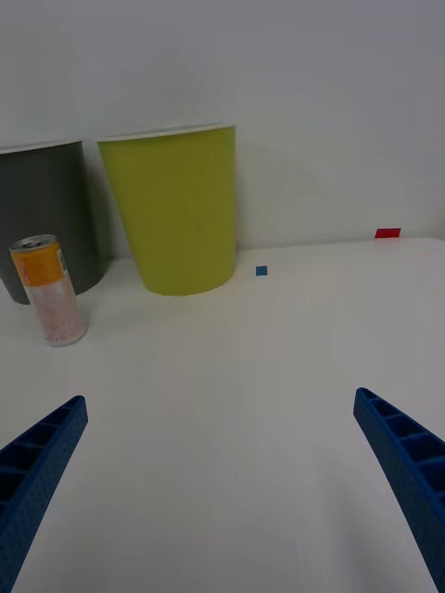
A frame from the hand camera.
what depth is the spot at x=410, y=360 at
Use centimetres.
About 37.6 cm.
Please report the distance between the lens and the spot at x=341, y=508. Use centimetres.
That's 24.9 cm.
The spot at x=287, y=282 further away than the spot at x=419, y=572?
yes
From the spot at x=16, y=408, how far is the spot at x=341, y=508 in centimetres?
Roughly 31.7 cm.
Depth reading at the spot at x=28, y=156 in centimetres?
Roughly 46.4 cm.
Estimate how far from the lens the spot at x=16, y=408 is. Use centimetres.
It's roughly 36.8 cm from the lens.
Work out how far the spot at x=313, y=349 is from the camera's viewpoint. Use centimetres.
The spot at x=313, y=349 sits about 40.9 cm away.
